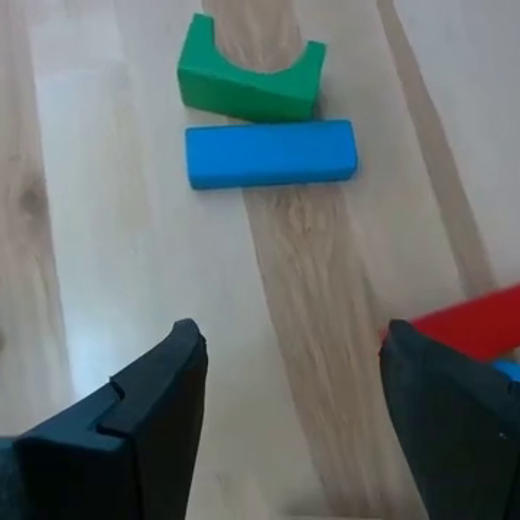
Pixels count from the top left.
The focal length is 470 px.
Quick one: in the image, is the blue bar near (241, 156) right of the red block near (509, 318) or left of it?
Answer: left
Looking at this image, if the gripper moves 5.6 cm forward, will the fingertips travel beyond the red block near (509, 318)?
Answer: no
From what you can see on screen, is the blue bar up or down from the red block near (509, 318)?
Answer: up
